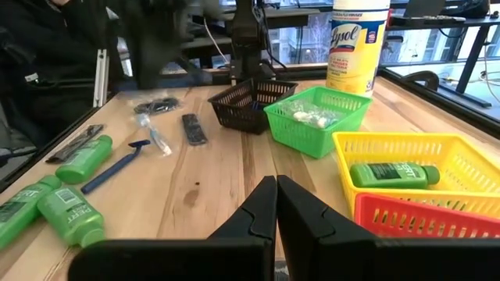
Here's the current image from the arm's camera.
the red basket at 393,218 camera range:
21.7 centimetres
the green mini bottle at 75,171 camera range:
32.5 centimetres
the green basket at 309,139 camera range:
35.3 centimetres
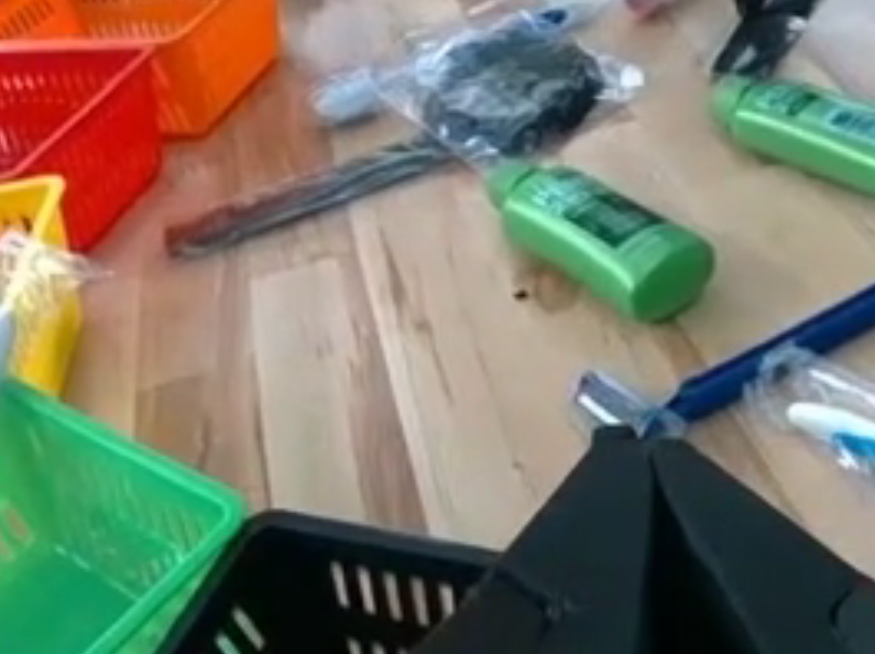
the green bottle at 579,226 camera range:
37.8 centimetres
